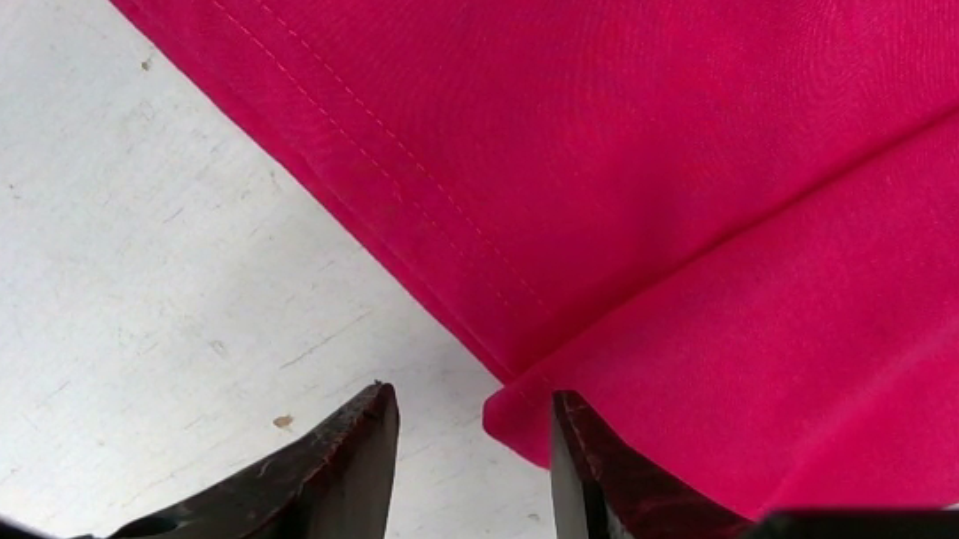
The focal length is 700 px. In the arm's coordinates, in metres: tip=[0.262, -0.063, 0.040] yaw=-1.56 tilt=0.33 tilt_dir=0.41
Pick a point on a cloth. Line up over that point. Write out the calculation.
Cloth: pixel (718, 160)
Going straight down, the gripper lands at: (490, 330)
Error right in the image ≈ 0.048 m
Error up in the image ≈ 0.046 m
Image right, in the arm's axes = (cos(yaw), sin(yaw)) = (cos(-1.56), sin(-1.56)) = (0.011, -1.000)
Image up, in the arm's axes = (-sin(yaw), cos(yaw)) = (1.000, 0.011)
Move = error right × image right + error up × image up = 0.048 × (0.011, -1.000) + 0.046 × (1.000, 0.011) = (0.047, -0.047) m
Goal = tip + move = (0.262, -0.063) + (0.047, -0.047) = (0.309, -0.110) m
Distance to move = √(0.047² + (-0.047)²) = 0.066 m
Already lined up (within 0.02 m)? 0.066 ≥ 0.02, so no
